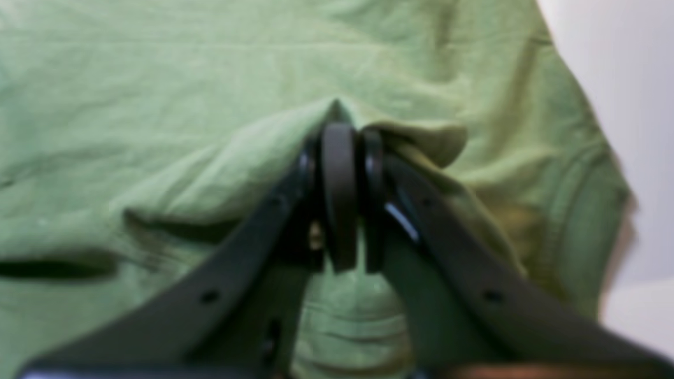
**Question:** Calculate the distance from the surface at (592,315) to the surface at (623,121). Use cm. Number only.
**Answer:** 10.0

**Question:** Estimate the real-world distance between the surface at (555,168) and the surface at (80,296). Use cm. Number only.
**Answer:** 27.1

**Question:** quick check: the surface at (555,168) or the surface at (80,296) closer to cam?
**Answer:** surface at (555,168)

**Question:** Quick one: depth of the surface at (351,86), in cm? Number only.
**Answer:** 21.0

**Question:** How far from the camera would you say the surface at (592,315) is, in cm? Number only.
**Answer:** 15.5

**Question:** Say how far the surface at (557,48) is from the surface at (645,4). Use cm. Number only.
**Answer:** 5.7

